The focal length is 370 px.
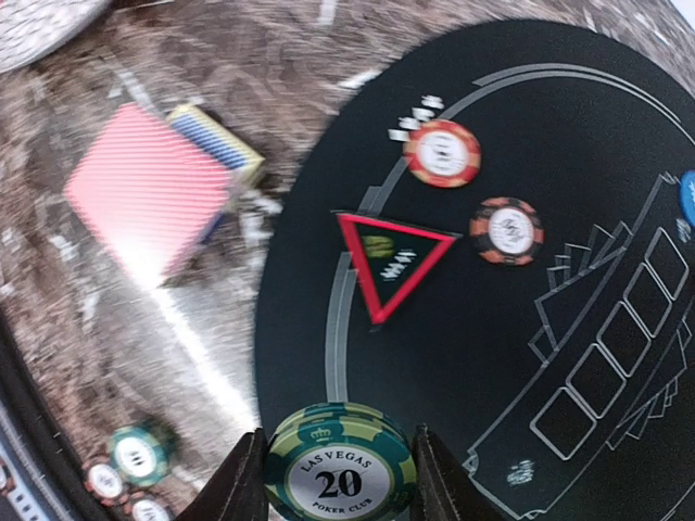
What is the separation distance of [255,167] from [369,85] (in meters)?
0.09

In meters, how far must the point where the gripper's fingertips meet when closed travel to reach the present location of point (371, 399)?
0.11

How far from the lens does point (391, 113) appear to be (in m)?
0.21

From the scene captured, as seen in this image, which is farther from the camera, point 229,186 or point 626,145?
point 626,145

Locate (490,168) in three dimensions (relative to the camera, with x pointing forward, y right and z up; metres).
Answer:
(0.207, 0.092, 0.056)

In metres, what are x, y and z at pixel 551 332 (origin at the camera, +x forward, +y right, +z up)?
(0.198, 0.130, -0.043)

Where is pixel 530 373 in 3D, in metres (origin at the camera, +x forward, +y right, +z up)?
(0.196, 0.116, -0.068)

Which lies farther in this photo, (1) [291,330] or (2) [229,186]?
(1) [291,330]

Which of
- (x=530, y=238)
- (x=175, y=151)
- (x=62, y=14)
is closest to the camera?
(x=175, y=151)

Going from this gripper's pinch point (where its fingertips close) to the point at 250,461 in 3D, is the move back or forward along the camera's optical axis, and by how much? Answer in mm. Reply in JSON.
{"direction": "back", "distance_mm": 18}

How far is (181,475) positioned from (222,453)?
36 mm

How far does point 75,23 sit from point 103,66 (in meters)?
0.06

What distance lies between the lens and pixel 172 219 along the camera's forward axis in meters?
0.17

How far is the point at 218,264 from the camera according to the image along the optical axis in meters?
0.21

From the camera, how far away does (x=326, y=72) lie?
8.50 inches

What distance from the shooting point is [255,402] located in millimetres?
199

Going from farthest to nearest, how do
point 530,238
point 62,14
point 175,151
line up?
point 62,14, point 530,238, point 175,151

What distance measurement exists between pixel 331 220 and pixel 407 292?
57 millimetres

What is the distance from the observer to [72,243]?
0.21 m

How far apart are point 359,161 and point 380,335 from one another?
99mm

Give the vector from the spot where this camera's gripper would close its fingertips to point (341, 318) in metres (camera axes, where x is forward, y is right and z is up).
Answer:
(0.108, 0.002, 0.021)

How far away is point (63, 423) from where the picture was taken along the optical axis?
0.653 ft

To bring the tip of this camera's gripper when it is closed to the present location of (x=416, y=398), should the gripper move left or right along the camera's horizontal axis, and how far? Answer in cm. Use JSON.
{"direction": "right", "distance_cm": 4.4}

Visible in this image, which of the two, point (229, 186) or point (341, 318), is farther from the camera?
point (341, 318)

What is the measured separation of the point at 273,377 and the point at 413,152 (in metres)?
0.15

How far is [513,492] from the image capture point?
19.0cm

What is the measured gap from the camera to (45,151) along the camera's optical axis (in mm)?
216
